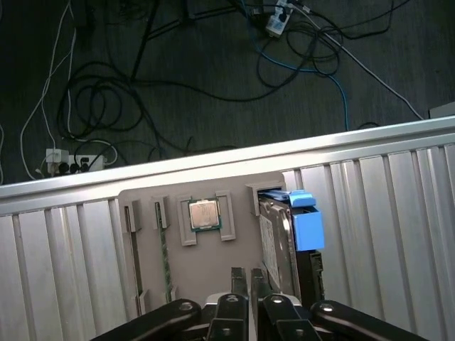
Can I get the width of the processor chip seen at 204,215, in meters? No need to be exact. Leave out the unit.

0.04

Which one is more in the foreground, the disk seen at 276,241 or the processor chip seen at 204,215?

disk

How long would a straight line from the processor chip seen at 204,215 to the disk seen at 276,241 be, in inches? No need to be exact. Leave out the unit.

5

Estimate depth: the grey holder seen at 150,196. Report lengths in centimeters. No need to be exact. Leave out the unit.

34

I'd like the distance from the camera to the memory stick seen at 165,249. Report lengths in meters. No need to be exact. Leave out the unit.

0.33

